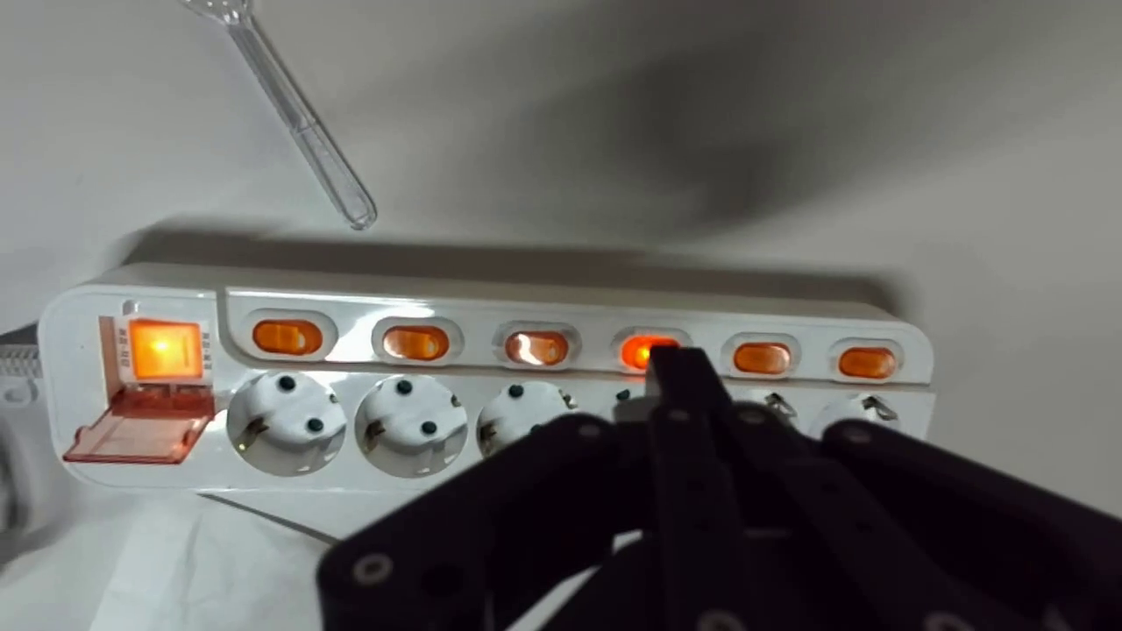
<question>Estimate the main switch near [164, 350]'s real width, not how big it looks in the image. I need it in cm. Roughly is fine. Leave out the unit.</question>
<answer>2</answer>
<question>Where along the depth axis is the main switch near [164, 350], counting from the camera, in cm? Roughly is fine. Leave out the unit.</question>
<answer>21</answer>
